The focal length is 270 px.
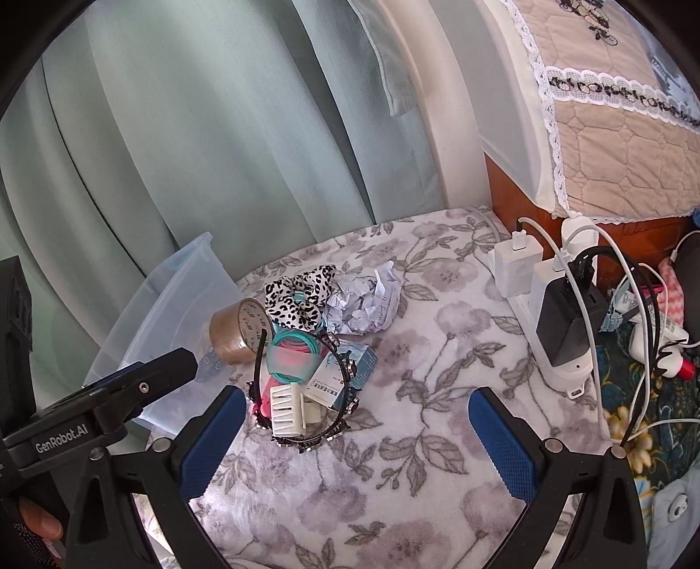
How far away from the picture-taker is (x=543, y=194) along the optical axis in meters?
0.205

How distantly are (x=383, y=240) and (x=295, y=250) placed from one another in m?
0.181

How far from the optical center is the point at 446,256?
355 mm

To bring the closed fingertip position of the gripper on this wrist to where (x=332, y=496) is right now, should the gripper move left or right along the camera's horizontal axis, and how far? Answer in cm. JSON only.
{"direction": "left", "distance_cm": 2.2}

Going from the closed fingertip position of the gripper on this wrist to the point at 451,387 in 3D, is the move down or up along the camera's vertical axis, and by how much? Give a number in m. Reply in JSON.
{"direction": "down", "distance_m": 0.037}

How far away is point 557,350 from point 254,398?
0.300 metres

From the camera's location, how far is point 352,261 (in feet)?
1.426

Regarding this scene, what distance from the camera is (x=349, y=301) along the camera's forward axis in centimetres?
27.7

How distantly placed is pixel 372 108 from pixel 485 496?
0.453 metres

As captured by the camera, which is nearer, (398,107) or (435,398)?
(435,398)

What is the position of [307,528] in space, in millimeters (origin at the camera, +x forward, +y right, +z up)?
(181, -43, -201)

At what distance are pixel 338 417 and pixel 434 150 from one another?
41.3cm

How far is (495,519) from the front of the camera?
0.440 ft

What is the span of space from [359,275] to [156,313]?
0.287 metres

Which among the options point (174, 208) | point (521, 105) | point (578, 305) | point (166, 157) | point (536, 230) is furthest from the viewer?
point (174, 208)

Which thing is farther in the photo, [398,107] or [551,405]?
[398,107]

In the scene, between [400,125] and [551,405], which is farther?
[400,125]

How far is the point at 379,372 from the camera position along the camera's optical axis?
275mm

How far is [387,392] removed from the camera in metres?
0.255

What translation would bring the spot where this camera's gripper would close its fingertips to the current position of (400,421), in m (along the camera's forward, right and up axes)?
(0.099, 0.041, -0.067)

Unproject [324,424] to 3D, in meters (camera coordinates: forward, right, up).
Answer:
(0.257, -0.031, -0.119)

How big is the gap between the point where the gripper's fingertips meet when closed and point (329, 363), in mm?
152

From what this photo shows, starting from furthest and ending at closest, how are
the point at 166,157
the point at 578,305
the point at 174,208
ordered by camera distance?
1. the point at 174,208
2. the point at 166,157
3. the point at 578,305

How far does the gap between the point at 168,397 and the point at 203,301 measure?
147 millimetres

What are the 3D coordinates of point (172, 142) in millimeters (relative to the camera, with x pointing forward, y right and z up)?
(294, -293, 266)

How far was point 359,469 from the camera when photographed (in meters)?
0.210

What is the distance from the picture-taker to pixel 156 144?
0.934 feet
